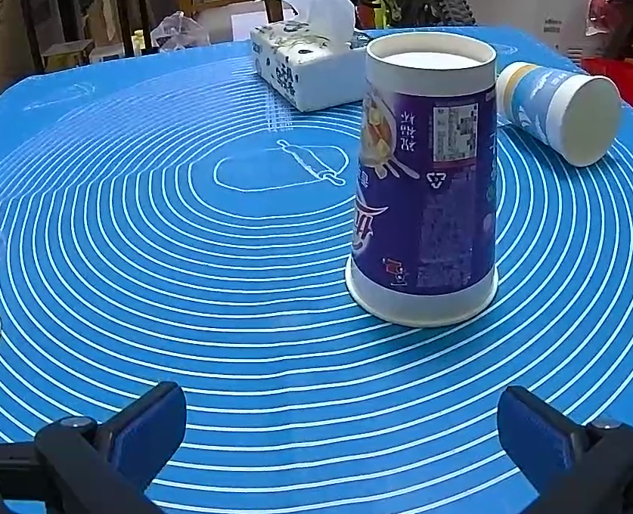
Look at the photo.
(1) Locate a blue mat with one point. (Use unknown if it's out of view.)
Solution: 209,247
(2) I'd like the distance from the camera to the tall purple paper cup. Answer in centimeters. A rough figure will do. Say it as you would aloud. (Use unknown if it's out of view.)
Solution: twenty-two centimetres
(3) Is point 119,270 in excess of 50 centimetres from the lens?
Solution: no
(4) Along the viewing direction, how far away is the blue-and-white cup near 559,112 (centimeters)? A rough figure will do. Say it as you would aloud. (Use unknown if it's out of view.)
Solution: thirty-five centimetres
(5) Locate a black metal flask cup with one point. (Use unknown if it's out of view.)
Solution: unknown
